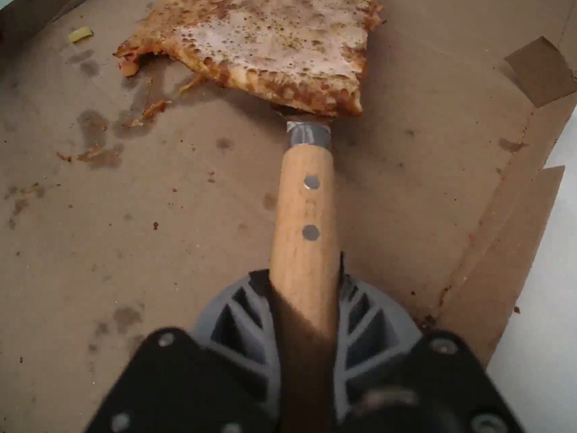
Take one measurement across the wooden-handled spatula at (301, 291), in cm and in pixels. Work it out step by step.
True span ≈ 1.9 cm
Edge pixels: (273, 291), (338, 293)
Apparent span = sqrt((338 - 273)^2 + (293 - 291)^2) = 65 px
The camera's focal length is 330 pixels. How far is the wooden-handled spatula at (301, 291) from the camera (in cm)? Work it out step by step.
Depth = focal length * true span / apparent span = 330 * 1.9 / 65 = 9.6 cm
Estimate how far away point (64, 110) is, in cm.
23.1
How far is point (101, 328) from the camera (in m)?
0.162
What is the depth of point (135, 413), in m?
0.055
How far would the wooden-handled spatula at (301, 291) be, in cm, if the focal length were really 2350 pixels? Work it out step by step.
Depth = focal length * true span / apparent span = 2350 * 1.9 / 65 = 68.7 cm
